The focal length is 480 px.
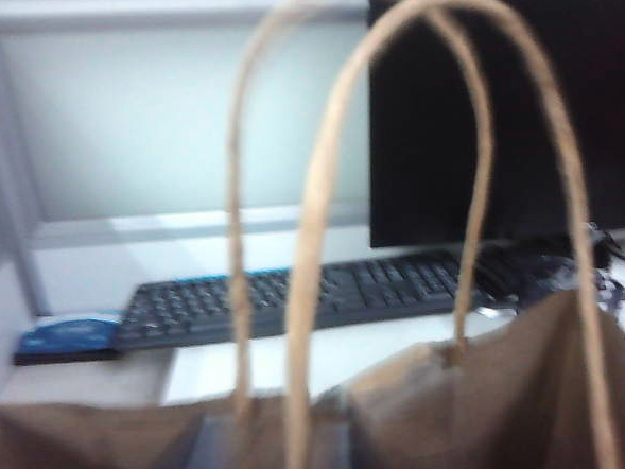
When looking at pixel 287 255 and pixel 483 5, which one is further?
pixel 287 255

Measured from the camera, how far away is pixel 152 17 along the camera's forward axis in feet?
1.839

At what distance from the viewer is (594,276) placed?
62.7cm

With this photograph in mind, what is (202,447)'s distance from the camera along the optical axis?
0.085 m

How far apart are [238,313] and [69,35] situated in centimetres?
38.3

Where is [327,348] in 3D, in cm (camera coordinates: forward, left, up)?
(54.6, -1.7, -12.9)

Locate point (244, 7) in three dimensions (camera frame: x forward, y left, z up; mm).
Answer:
(562, 79, 263)

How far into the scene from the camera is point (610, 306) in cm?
58.4

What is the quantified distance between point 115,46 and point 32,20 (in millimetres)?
87

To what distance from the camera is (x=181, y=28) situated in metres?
0.584

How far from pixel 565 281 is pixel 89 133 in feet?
2.056

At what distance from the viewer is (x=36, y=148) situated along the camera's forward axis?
622mm

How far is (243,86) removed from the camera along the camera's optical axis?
0.623m

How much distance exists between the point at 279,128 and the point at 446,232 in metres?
0.259

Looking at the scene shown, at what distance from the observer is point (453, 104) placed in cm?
53.2

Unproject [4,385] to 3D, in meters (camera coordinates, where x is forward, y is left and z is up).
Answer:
(0.571, 0.357, -0.176)

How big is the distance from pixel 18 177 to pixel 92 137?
101mm

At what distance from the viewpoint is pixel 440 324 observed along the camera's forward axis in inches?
22.53
